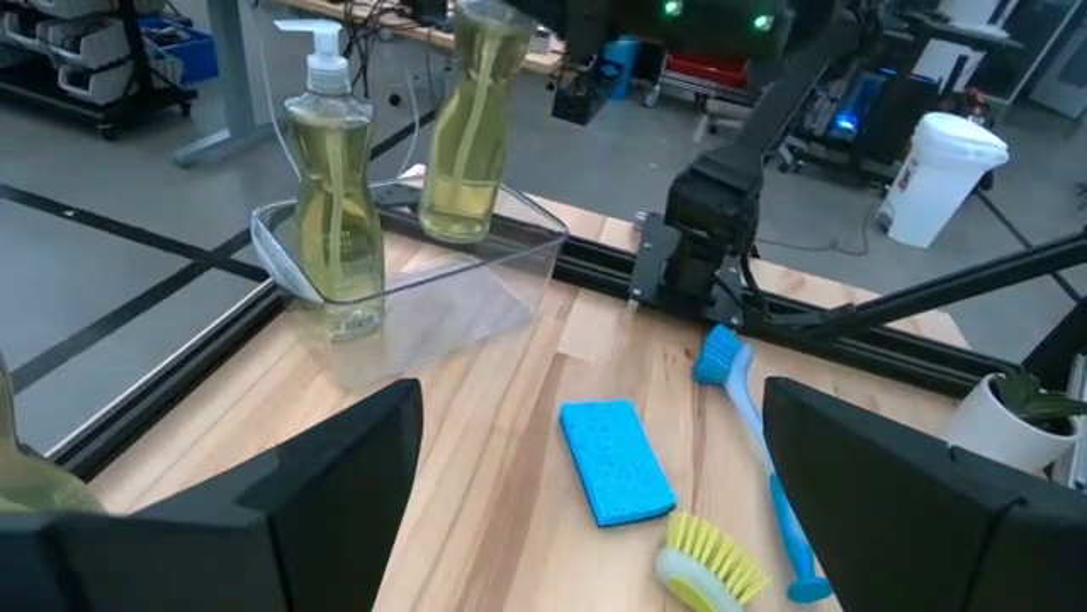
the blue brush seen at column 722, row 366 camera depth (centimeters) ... 51.7
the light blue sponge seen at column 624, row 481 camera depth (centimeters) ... 40.3
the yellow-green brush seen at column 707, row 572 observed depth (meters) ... 0.341
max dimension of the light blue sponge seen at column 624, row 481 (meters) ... 0.102
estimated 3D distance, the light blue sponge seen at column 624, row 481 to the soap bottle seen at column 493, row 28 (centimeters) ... 34.5
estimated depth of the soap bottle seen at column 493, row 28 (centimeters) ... 39.8
